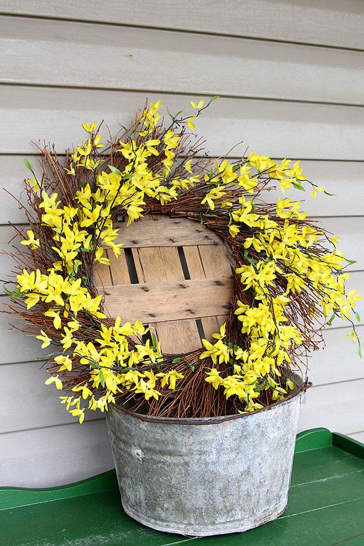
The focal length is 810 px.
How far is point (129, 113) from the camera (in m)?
1.558
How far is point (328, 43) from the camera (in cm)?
170.3
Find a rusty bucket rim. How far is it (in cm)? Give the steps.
Location: (218, 418)
Edge pixels: (106, 414), (311, 386)
Size in pixels = sqrt((311 - 106)**2 + (414 - 386)**2) = 207 px
Physical size ~ 34.1 cm
Depth = focal length * physical size / size in pixels = 810 * 34.1 / 207 = 133.4 cm
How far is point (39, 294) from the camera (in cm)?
132.9
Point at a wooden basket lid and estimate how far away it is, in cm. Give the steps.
Location: (169, 280)
Edge pixels: (118, 226), (219, 326)
Size in pixels = sqrt((219 - 118)**2 + (326 - 226)**2) = 142 px
Physical size ~ 26.6 cm
Depth = focal length * physical size / size in pixels = 810 * 26.6 / 142 = 151.7 cm
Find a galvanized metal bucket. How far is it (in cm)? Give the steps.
Location: (205, 467)
Edge pixels: (118, 476), (292, 459)
Size in pixels = sqrt((292 - 118)**2 + (476 - 459)**2) = 175 px
Physical size ~ 29.6 cm
Depth = focal length * physical size / size in pixels = 810 * 29.6 / 175 = 137.0 cm
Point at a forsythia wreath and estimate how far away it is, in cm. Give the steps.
Location: (203, 195)
Edge pixels: (20, 230), (353, 326)
Size in pixels = sqrt((353 - 20)**2 + (326 - 230)**2) = 347 px
Physical size ~ 61.7 cm
Depth = focal length * physical size / size in pixels = 810 * 61.7 / 347 = 144.0 cm
